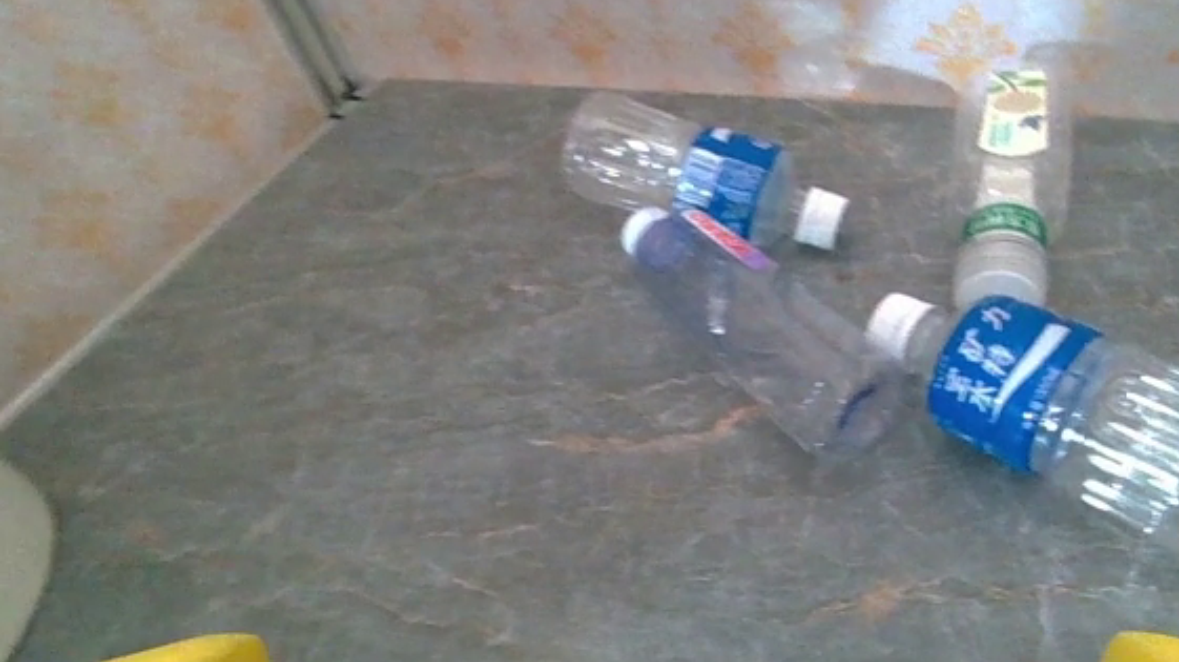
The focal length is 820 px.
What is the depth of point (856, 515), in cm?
35.0
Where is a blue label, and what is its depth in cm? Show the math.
Location: (1005, 358)
Opposite edges: (971, 441), (1038, 308)
Size in pixels = sqrt((1038 - 971)^2 + (441 - 308)^2) = 149 px
Physical size: about 5.8 cm
Depth = focal length * physical size / size in pixels = 820 * 5.8 / 149 = 31.9 cm
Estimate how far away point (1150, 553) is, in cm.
31.4
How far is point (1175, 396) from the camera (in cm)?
29.4
